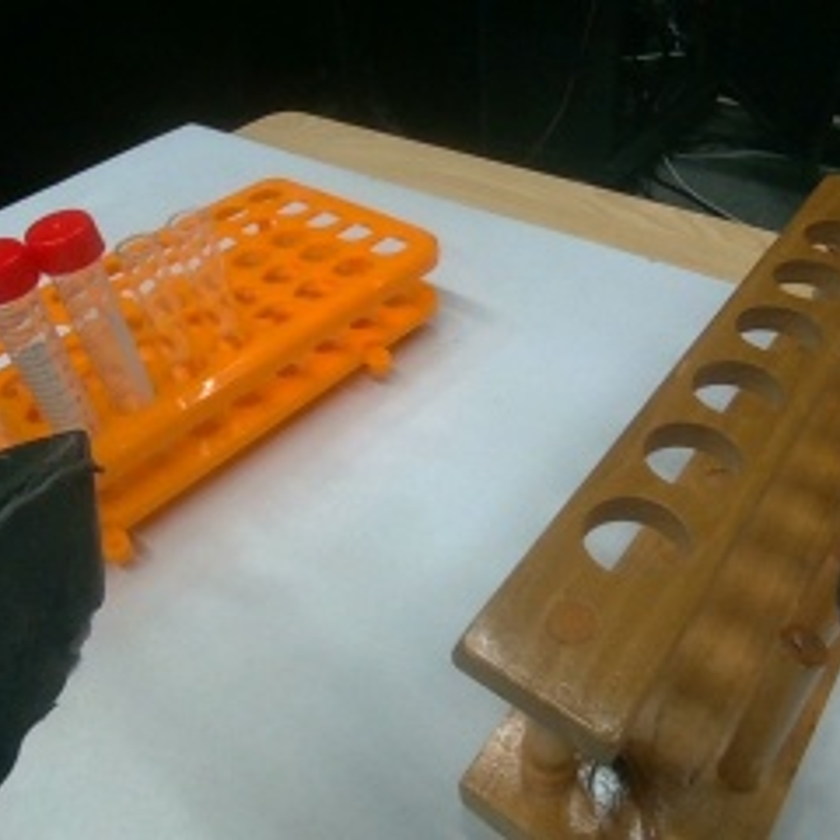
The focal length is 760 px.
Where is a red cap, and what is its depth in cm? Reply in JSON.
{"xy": [64, 239], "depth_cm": 22.1}
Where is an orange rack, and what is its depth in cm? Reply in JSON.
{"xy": [327, 264], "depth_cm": 33.5}
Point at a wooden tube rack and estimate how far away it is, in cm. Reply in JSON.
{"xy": [656, 638], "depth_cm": 14.7}
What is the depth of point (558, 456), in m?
0.302
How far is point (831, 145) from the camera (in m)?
1.824
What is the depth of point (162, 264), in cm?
25.8
